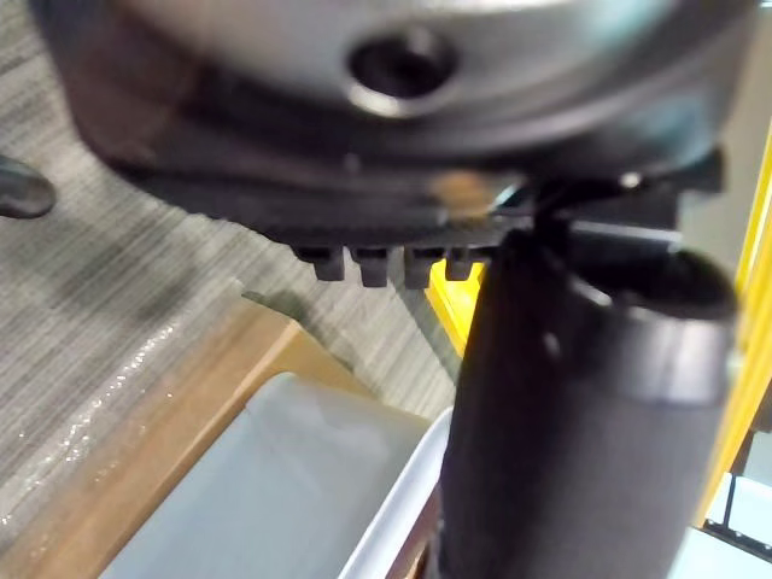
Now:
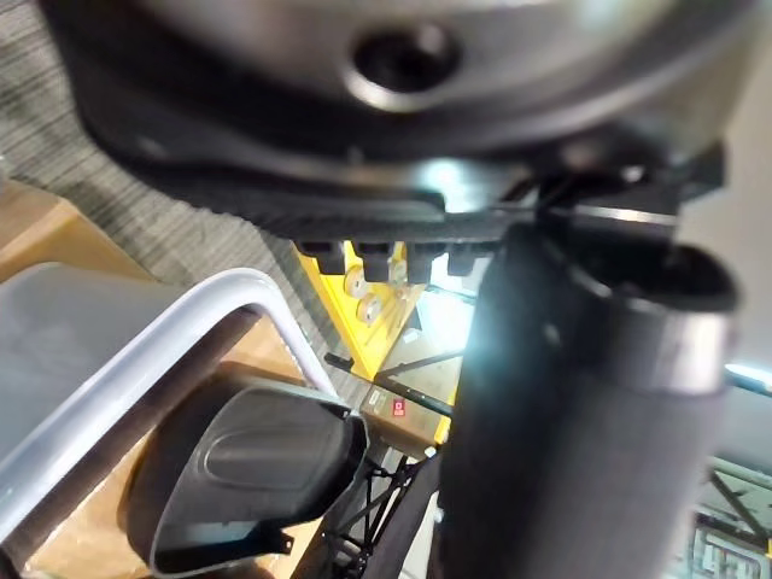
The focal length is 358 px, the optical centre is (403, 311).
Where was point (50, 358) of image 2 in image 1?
[323, 479]
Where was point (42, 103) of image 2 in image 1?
hidden
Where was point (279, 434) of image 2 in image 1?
hidden
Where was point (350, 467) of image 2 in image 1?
hidden
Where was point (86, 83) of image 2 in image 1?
on the gripper
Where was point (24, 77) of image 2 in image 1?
hidden
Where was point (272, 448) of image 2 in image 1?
hidden
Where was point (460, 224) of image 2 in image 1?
on the gripper
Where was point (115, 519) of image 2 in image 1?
out of view
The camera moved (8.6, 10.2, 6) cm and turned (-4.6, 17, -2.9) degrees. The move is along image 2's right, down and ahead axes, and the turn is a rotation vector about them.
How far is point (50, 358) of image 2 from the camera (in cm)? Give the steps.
In image 1: (323, 479)
Lens distortion: small
Without the rotation = (323, 479) rotated by (4.6, -17, 2.9) degrees = (196, 456)
Parallax in x = 196 - 50 = 146 px
Pixels from centre = 196 - 403 = -207 px
Depth = (focal length * move right - pixels from centre * move ahead) / parallax = (358 * 8.6 - (-207) * 6) / 146 = (3078.8 - (-1242)) / 146 = 4320.8 / 146 = 29.6 cm
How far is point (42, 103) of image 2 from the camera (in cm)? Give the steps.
In image 1: hidden, so can't triangulate
Estimated depth: about 54.8 cm
